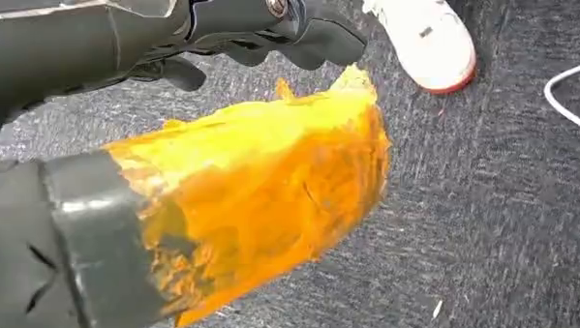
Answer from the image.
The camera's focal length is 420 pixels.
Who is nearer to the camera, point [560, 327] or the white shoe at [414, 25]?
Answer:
Point [560, 327].
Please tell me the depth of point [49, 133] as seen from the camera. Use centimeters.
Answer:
103.3 centimeters.
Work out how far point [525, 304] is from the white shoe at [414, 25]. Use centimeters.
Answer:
43.3 centimeters.
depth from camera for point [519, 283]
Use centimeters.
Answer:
58.1 centimeters.
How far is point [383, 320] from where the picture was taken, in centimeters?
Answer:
62.9 centimeters.
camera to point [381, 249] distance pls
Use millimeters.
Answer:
660 millimeters.
